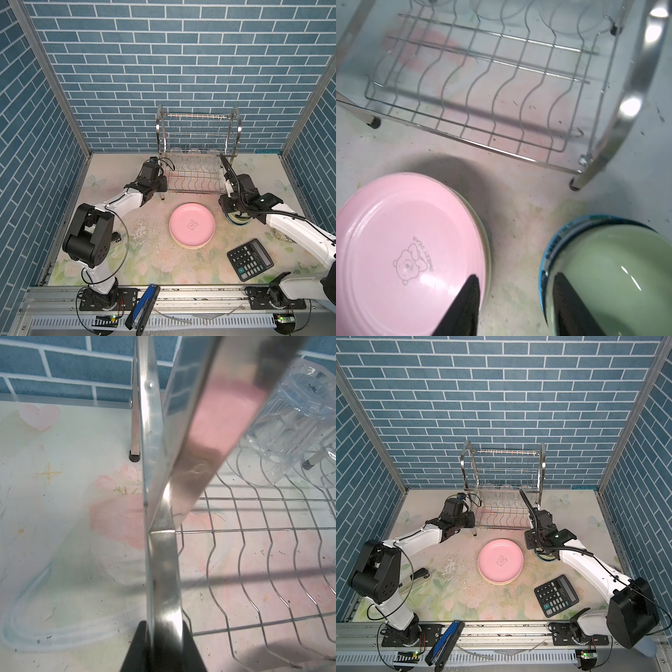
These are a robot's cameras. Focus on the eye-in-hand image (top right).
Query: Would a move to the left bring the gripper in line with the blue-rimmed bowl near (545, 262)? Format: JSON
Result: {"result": false}
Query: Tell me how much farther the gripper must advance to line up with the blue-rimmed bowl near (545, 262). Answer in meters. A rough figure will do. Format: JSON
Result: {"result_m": 0.06}
